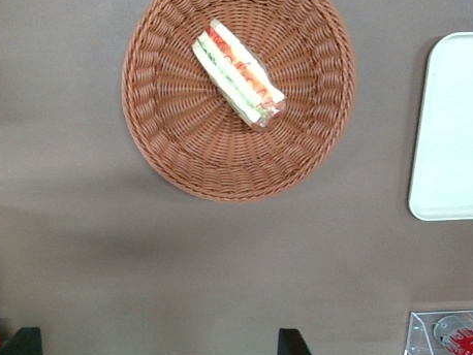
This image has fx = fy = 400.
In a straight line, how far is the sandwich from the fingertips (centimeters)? 36.7
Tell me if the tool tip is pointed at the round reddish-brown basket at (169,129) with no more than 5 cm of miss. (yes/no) No
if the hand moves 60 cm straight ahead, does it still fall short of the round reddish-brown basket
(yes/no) No
